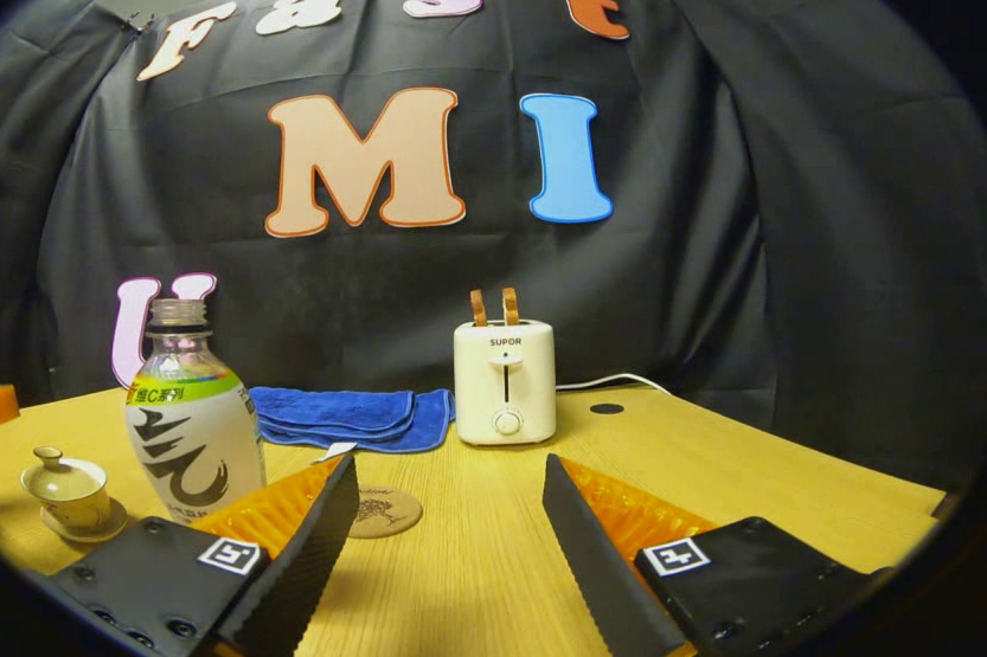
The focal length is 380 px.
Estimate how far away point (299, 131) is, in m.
0.621
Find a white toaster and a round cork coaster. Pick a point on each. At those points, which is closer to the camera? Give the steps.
White toaster: at (501, 353), depth ≈ 45.8 cm
Round cork coaster: at (386, 507), depth ≈ 30.3 cm
Depths: 30.3 < 45.8
Closer to the camera: round cork coaster
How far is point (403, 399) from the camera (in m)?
0.597
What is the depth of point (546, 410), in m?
0.460
